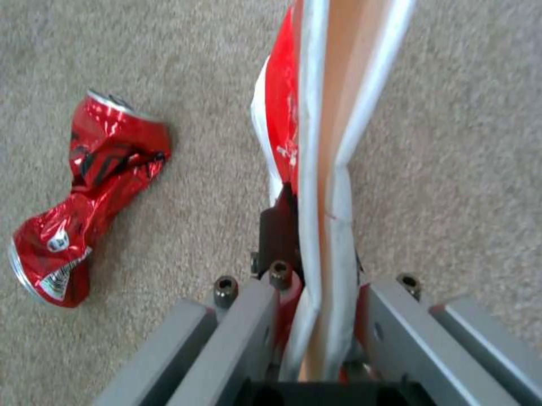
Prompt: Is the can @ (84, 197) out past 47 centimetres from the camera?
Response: No

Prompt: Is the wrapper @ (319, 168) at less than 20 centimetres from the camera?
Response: Yes

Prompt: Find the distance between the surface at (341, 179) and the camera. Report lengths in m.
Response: 0.078 metres

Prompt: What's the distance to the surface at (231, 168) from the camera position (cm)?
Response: 20.1 centimetres

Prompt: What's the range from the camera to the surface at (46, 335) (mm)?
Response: 220 millimetres

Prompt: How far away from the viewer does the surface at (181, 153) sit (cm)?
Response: 21.8 centimetres

